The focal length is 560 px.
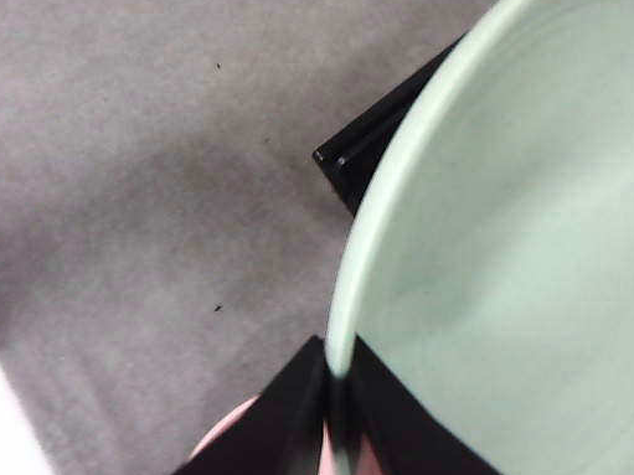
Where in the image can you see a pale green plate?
(545,247)

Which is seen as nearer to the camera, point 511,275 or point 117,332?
point 511,275

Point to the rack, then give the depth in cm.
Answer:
[372,149], 30.9 cm

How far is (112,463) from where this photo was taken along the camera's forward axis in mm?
382

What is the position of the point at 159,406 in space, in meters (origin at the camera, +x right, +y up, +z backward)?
(-0.105, -0.113, -0.382)

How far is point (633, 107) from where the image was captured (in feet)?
0.470

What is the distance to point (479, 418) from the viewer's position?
16.3cm

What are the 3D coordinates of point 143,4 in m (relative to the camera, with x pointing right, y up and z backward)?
(-0.136, 0.183, -0.438)

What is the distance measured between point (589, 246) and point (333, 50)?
287 mm

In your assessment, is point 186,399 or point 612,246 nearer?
point 612,246

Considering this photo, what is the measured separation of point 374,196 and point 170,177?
0.329m

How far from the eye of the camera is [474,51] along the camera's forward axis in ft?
0.330

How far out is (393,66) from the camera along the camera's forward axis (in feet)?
1.284

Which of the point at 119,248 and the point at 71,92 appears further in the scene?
the point at 71,92

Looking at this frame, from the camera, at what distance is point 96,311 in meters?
0.402

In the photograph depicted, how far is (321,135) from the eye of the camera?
0.393 metres

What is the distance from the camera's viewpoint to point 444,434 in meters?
0.081

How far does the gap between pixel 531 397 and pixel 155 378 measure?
28.0 cm

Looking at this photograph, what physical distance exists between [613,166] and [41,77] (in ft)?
1.412
